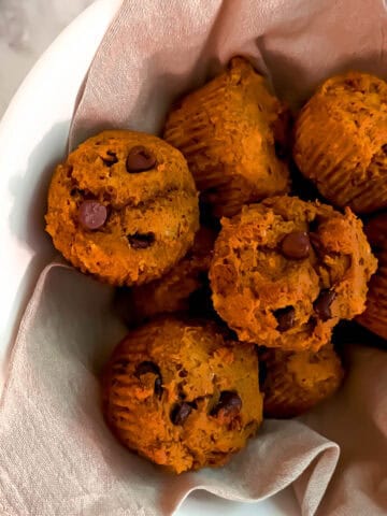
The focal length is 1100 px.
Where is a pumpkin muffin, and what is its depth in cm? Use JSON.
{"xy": [289, 271], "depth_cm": 32.5}
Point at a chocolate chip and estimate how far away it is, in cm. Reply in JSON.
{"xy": [152, 370], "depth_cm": 33.5}
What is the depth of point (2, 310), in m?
0.32
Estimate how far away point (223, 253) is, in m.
0.33
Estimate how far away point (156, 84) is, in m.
0.37
